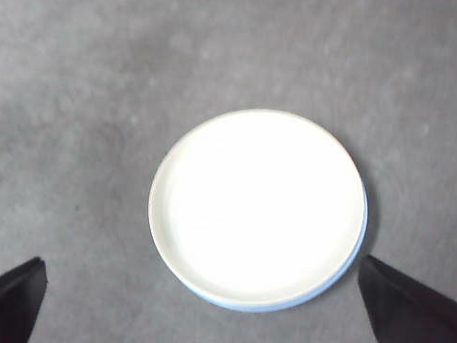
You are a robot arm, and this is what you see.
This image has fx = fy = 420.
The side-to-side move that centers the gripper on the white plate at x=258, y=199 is 5.7 cm to the right.
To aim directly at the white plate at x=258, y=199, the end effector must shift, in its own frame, down.
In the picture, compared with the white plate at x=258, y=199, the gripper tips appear lower.
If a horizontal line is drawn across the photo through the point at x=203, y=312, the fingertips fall above it.
